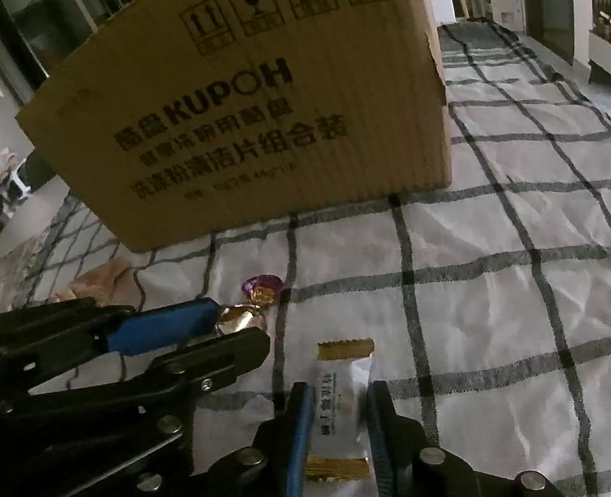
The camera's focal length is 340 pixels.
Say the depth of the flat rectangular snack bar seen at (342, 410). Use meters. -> 0.11
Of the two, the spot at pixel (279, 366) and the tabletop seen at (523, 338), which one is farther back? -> spot at pixel (279, 366)
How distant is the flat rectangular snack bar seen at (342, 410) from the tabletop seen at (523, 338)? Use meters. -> 0.08
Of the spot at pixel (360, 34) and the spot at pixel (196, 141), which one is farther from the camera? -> spot at pixel (196, 141)
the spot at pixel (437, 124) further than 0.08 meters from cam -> Yes
